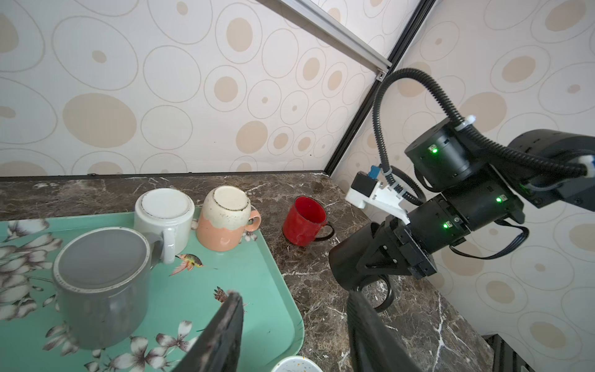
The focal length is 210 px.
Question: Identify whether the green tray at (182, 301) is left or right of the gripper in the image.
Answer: left

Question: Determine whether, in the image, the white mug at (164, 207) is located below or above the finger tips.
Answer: above

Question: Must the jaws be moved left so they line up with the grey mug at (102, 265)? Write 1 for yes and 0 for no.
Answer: 1

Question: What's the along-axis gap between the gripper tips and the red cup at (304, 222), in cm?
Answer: 32.0

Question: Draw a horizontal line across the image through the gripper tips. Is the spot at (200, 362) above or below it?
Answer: below

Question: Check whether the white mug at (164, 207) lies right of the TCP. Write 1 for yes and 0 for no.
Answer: 0

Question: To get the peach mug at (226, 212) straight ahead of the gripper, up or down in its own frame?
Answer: down

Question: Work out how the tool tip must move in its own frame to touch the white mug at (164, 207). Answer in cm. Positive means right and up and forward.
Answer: [-20.3, -8.8, 22.2]

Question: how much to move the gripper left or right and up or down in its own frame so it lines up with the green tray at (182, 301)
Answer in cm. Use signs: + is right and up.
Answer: [-16.8, -20.1]

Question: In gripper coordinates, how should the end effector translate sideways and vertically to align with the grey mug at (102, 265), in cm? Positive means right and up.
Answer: [-19.3, -7.3]

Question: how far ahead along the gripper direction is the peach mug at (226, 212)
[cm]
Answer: 24.5

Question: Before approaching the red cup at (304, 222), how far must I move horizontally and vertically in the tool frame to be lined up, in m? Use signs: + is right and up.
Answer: [0.027, -0.188]

